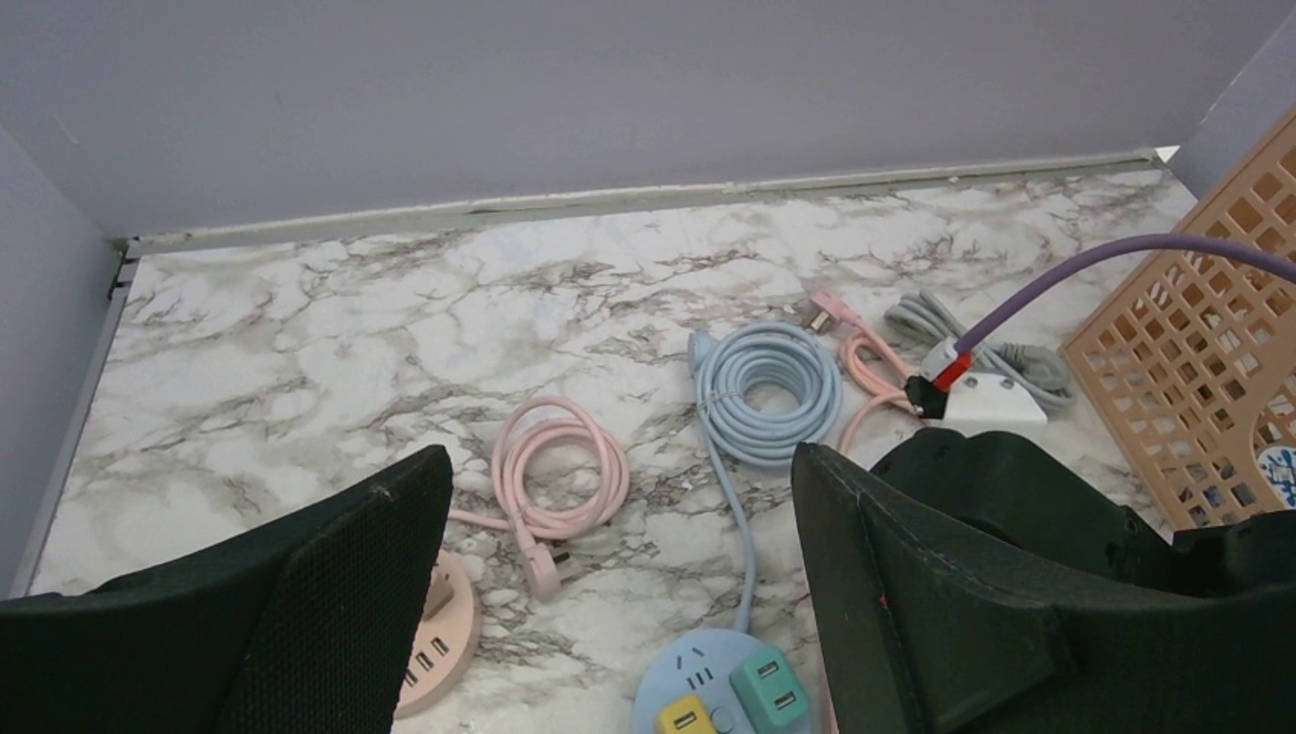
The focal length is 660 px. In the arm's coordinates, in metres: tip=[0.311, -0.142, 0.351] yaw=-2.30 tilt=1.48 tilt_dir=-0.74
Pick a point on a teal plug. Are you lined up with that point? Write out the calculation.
Teal plug: pixel (763, 681)
Going straight down, the gripper lands at: (612, 703)
Offset right in the picture ≈ 0.084 m
Offset up in the picture ≈ 0.000 m
Picture right, in the arm's axes = (cos(yaw), sin(yaw)) = (cos(-2.30), sin(-2.30)) = (-0.666, -0.746)
Picture up, in the arm's axes = (-sin(yaw), cos(yaw)) = (0.746, -0.666)
Move = offset right × picture right + offset up × picture up = 0.084 × (-0.666, -0.746) + 0.000 × (0.746, -0.666) = (-0.056, -0.063) m
Target = tip + move = (0.311, -0.142) + (-0.056, -0.063) = (0.255, -0.205) m
Length of the move = √((-0.056)² + (-0.063)²) = 0.084 m
Lined up (within 0.02 m)? 0.084 ≥ 0.02, so no
